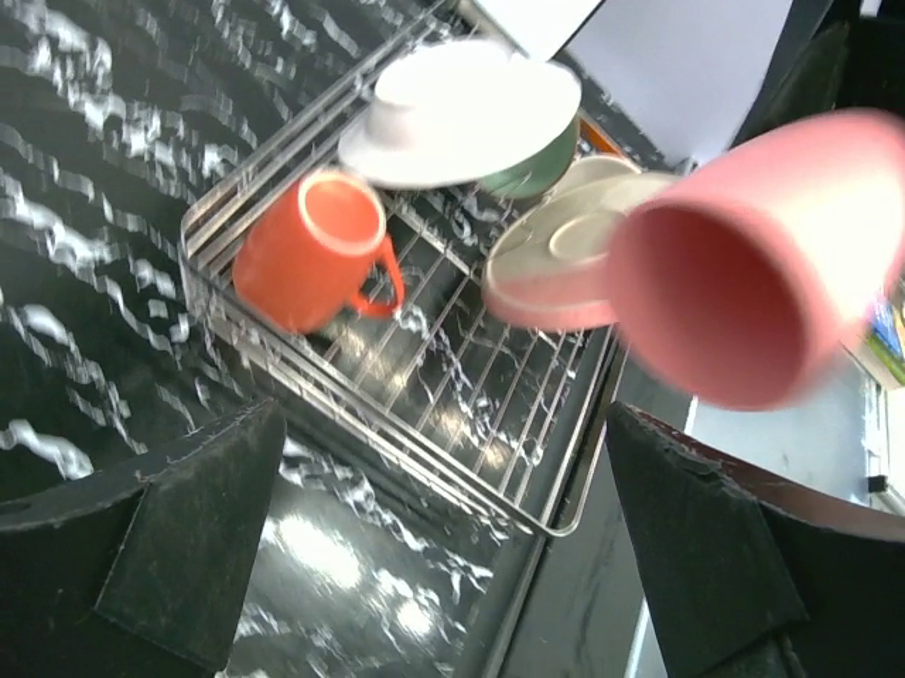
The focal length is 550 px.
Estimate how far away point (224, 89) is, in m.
0.476
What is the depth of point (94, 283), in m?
0.367
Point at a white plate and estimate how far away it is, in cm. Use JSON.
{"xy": [491, 119], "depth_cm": 40.3}
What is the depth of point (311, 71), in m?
0.537
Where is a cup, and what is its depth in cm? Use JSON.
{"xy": [306, 260], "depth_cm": 33.1}
